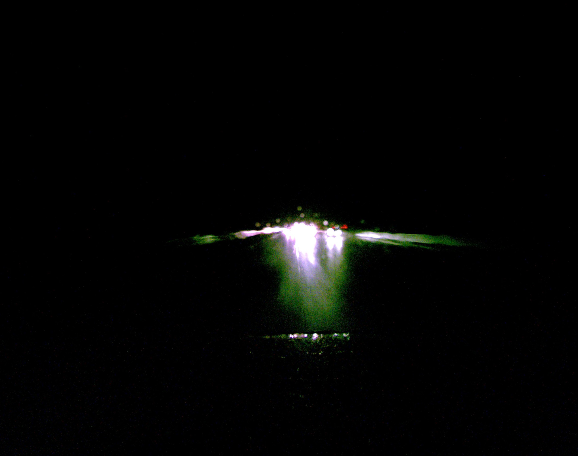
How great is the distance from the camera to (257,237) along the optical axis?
32.3m

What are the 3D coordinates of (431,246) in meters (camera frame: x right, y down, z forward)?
(9.39, 1.07, 13.50)

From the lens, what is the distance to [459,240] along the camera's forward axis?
445 inches

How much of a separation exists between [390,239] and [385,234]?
1.39 metres

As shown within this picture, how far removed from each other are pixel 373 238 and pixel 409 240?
23.4ft

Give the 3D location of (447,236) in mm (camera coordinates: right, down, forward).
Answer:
(9830, 366, 12704)

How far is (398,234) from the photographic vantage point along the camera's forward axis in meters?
18.0

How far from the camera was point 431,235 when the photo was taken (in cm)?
1420

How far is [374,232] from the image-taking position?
23.5 m

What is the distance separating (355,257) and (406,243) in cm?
847

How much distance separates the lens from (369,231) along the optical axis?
25.8 metres

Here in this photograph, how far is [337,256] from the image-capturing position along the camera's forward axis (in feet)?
36.7

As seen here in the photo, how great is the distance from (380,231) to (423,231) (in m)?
7.36

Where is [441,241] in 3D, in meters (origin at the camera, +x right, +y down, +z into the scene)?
(9.40, 0.67, 12.62)

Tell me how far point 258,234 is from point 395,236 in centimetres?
2483

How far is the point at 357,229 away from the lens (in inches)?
1230

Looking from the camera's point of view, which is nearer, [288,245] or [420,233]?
[420,233]

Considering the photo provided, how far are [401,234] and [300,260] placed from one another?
39.4 ft

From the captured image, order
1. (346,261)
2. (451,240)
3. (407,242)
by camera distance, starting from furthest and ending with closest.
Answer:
(407,242) → (451,240) → (346,261)

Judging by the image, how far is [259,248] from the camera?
54.1ft

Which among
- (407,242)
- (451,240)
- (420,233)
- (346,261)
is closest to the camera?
(346,261)

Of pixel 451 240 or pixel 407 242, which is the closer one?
pixel 451 240
